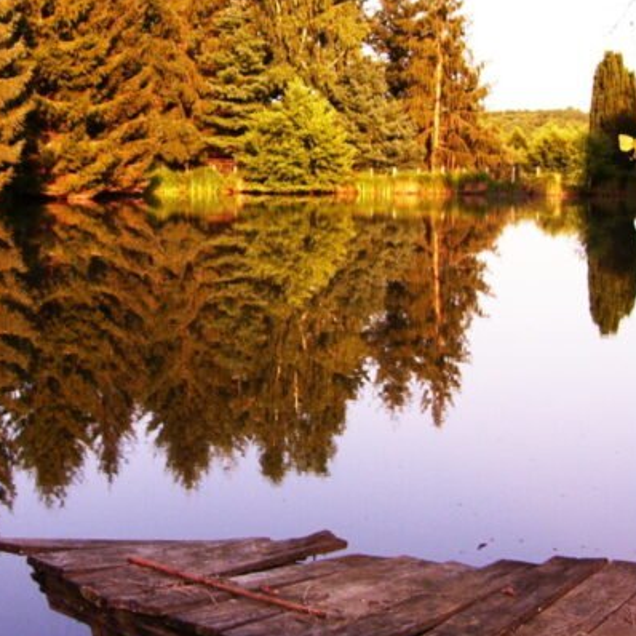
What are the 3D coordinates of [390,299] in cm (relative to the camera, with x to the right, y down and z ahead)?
(107, -27, 1579)

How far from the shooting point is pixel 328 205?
3998 cm

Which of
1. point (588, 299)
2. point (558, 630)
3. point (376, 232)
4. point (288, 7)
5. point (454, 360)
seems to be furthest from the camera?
point (288, 7)

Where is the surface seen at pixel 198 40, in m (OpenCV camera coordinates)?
(-5.18, -12.07, 46.41)

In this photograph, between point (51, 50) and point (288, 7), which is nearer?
point (51, 50)

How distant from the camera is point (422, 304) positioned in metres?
15.4

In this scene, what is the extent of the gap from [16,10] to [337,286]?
2415 cm

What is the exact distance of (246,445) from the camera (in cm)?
817

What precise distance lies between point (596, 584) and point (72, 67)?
118 feet

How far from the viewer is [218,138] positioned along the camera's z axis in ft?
149

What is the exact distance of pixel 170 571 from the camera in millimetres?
4485

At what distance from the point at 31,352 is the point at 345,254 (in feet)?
35.2

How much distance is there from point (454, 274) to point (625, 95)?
3671 centimetres

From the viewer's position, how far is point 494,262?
69.7 feet

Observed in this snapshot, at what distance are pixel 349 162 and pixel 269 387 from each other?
34681 mm

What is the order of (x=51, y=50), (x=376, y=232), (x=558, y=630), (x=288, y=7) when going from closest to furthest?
(x=558, y=630)
(x=376, y=232)
(x=51, y=50)
(x=288, y=7)

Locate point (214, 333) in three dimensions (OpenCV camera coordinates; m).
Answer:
(-1.22, 0.18, 12.69)

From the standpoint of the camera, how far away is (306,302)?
49.5 ft

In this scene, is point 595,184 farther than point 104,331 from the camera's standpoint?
Yes

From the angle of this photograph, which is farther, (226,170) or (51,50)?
(226,170)

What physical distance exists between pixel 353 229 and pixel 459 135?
91.5ft

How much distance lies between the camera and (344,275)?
18.3m

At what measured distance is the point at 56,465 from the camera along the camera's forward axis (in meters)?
7.63
